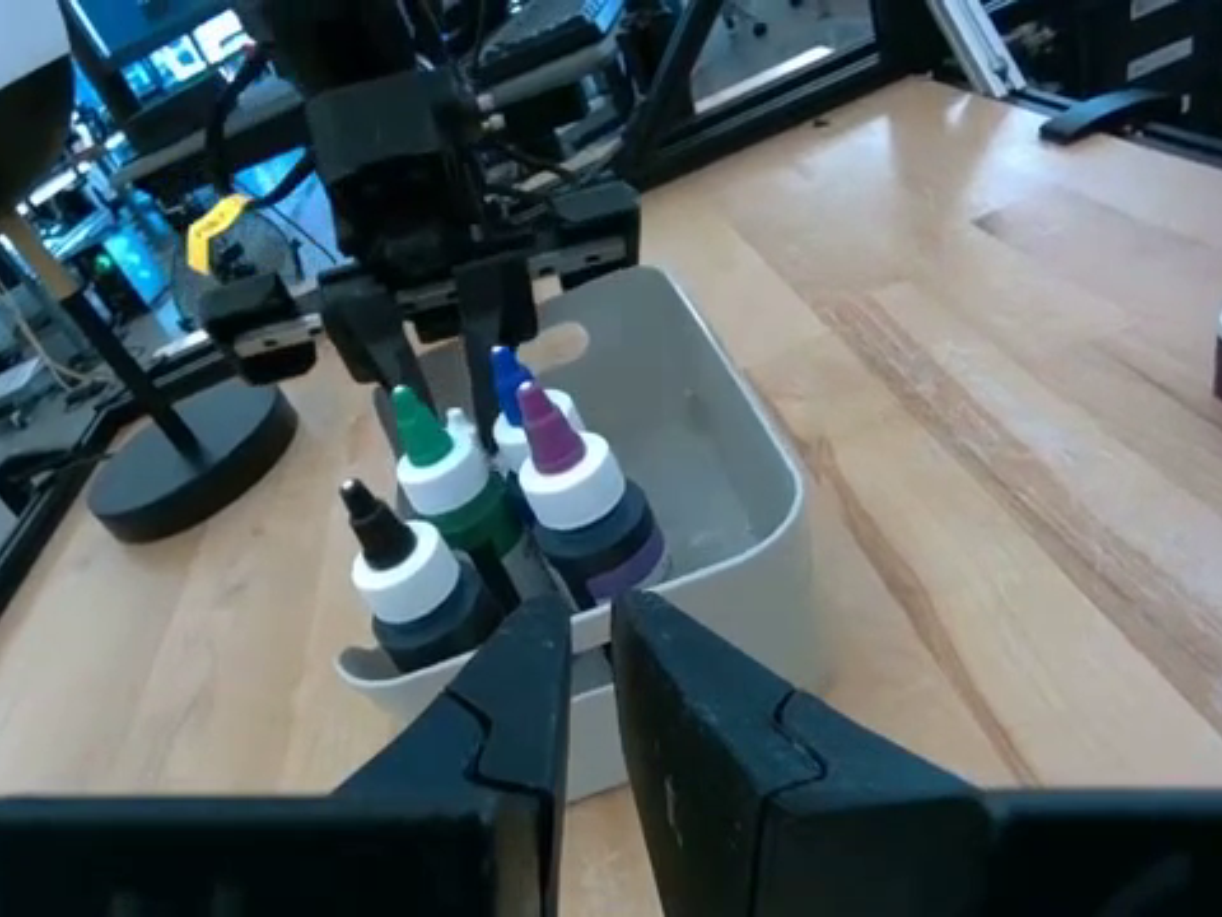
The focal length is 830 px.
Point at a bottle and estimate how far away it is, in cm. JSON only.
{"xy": [434, 607], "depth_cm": 23.9}
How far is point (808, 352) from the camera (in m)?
0.41
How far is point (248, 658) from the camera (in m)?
0.40
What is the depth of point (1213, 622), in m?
0.23
